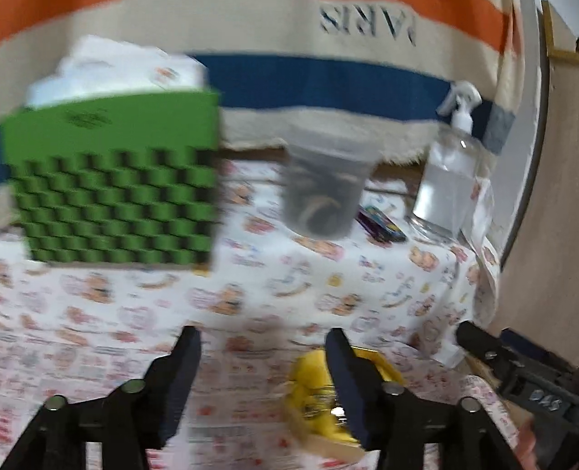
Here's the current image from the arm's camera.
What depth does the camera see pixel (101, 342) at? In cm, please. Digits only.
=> 24.9
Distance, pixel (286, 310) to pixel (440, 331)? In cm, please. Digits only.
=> 27.6
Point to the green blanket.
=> Not in this picture
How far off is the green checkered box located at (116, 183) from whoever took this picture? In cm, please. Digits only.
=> 16.2
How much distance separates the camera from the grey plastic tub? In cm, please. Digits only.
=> 25.4
